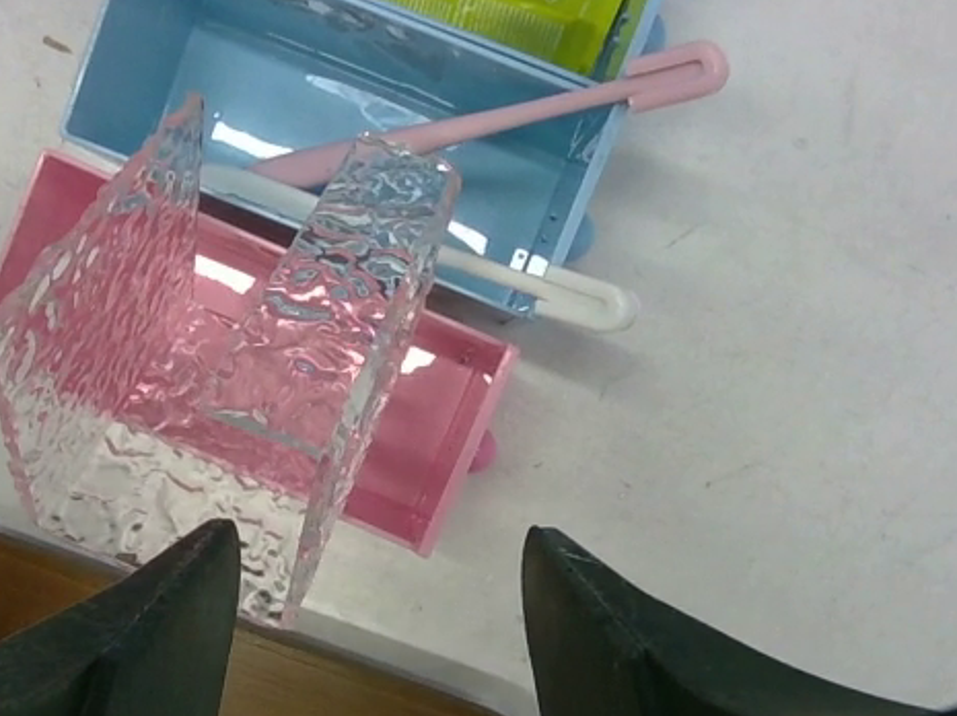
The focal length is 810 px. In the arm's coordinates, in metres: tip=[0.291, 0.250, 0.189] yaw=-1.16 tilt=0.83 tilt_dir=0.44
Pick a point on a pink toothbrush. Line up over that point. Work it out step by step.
Pink toothbrush: pixel (692, 70)
Where the gripper would land: (395, 469)
Offset right in the image: about 0.087 m
Offset up in the image: about 0.122 m
Image right, in the arm's axes = (cos(yaw), sin(yaw)) = (cos(-1.16), sin(-1.16)) = (0.399, -0.917)
Image up, in the arm's axes = (-sin(yaw), cos(yaw)) = (0.917, 0.399)
Move = offset right * image right + offset up * image up = 0.087 * (0.399, -0.917) + 0.122 * (0.917, 0.399) = (0.147, -0.031) m
New position = tip + move = (0.291, 0.250) + (0.147, -0.031) = (0.438, 0.219) m
Length of the move = sqrt(0.147^2 + (-0.031)^2) = 0.150 m
Already lined up (within 0.02 m)? 0.150 >= 0.02, so no
